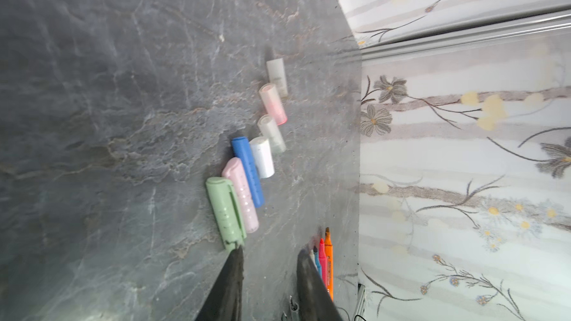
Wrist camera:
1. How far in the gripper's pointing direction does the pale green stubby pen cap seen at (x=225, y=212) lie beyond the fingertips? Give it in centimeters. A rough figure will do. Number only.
4
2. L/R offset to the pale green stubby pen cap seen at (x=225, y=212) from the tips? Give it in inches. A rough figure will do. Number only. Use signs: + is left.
1
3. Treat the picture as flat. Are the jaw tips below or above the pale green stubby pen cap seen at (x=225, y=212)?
below
